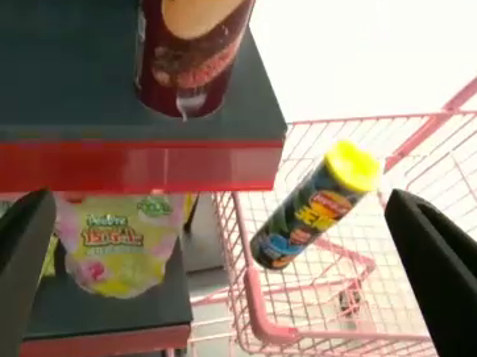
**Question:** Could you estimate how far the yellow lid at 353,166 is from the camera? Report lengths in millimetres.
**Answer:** 466 millimetres.

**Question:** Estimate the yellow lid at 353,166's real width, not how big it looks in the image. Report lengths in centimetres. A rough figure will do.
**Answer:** 6 centimetres.

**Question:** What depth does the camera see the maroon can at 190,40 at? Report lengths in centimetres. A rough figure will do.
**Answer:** 24 centimetres.

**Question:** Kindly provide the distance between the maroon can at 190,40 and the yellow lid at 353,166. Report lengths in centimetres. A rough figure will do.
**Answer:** 29 centimetres.

